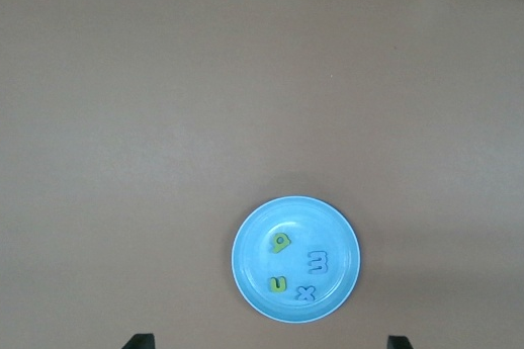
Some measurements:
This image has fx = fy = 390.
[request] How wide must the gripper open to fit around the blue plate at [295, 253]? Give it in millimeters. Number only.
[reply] 199
